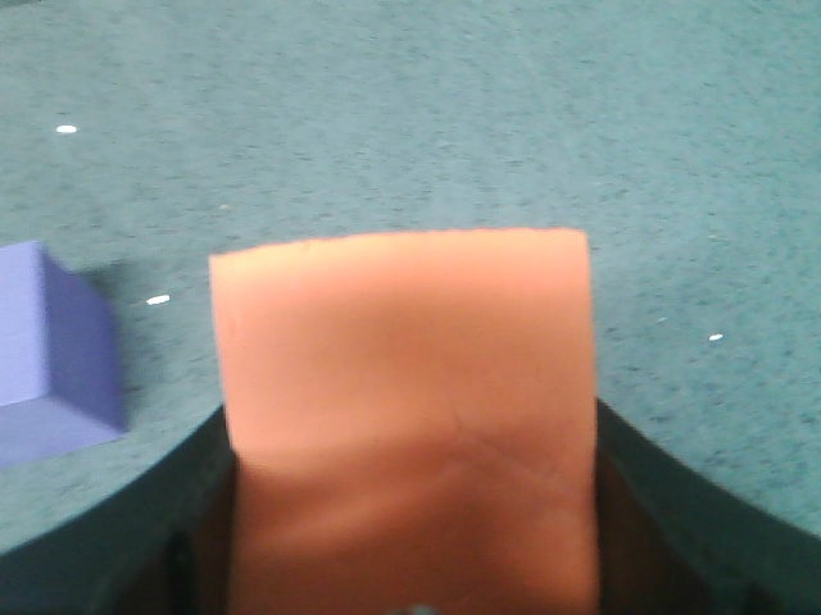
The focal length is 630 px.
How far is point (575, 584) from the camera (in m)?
0.09
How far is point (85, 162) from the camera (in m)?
0.32
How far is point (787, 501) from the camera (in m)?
0.24
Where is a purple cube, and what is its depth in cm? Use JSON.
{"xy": [60, 393], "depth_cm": 20.9}
